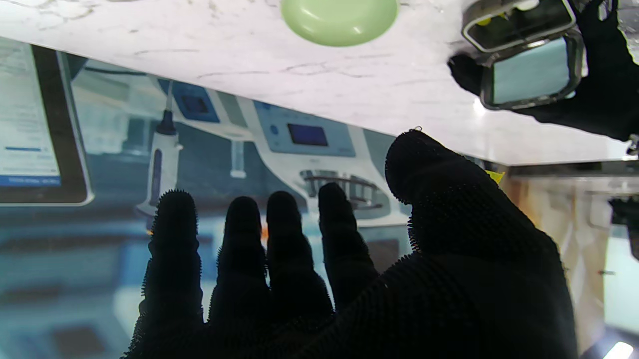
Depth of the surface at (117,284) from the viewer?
Around 50.8 cm
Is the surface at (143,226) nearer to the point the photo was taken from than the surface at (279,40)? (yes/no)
No
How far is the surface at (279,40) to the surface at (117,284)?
Around 52.1 cm
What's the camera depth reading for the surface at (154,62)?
Around 39.5 cm
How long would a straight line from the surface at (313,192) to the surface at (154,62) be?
Around 50.1 cm
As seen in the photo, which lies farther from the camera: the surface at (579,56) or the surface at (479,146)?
The surface at (479,146)
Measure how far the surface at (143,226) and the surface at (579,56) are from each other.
Around 66.8 cm
